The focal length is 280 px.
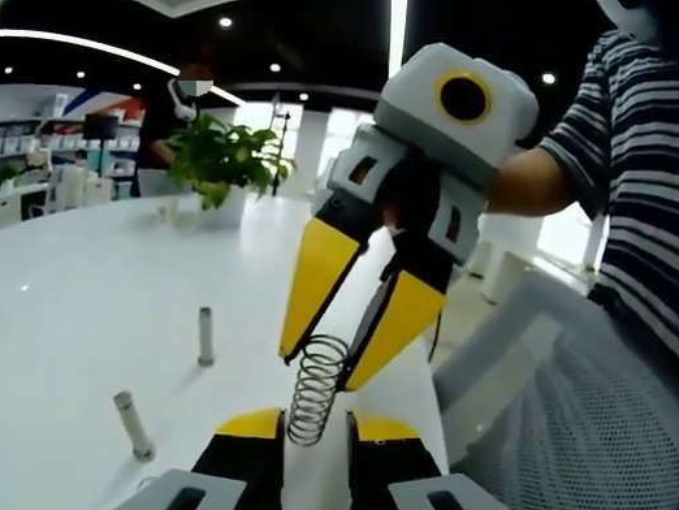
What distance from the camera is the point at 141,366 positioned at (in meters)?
0.19

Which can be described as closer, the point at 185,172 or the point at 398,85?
the point at 398,85

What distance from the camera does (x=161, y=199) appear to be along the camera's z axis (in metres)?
1.07

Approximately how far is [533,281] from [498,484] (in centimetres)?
20.4

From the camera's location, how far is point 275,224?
0.93m

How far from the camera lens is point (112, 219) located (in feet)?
2.10

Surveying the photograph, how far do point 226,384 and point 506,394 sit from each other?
271 mm

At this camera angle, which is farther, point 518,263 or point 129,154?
point 129,154

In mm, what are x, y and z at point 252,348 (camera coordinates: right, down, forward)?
(-90, 96, 265)

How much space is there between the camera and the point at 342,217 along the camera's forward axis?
10.5 centimetres

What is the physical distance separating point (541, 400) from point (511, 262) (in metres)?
3.48

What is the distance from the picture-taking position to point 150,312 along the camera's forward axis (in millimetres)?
270

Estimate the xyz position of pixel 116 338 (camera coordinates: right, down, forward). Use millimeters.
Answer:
(-231, 81, 207)

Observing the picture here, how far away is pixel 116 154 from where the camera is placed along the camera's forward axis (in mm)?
3198

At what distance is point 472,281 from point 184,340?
14.383 ft

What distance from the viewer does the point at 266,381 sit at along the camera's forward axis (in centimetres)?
22.1
